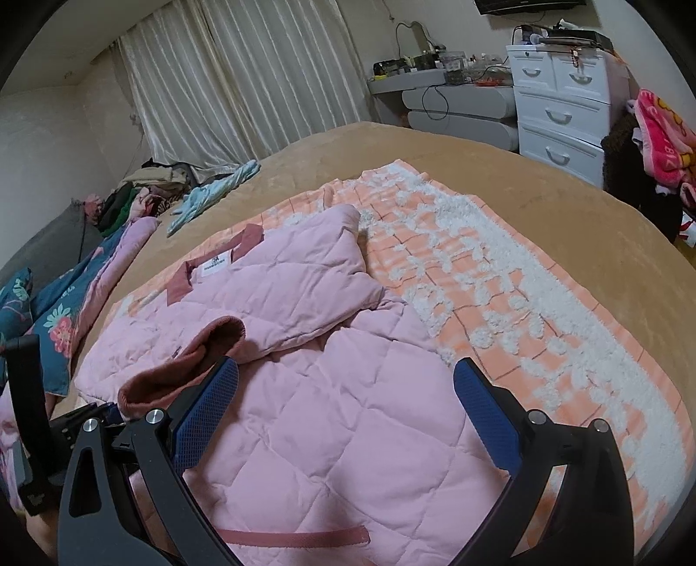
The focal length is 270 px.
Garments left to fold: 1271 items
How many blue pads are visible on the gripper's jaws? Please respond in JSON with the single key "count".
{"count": 2}
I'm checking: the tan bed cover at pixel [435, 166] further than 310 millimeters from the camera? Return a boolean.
True
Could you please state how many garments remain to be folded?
1271 items
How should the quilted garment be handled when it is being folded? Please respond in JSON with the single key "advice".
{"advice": "Grip the fabric gently by its edges, lay the sleeves flat, and smooth the padding before making each fold."}
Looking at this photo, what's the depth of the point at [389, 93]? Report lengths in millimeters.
2158 millimeters.
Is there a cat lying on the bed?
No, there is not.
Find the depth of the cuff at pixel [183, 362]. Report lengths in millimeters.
217 millimeters.
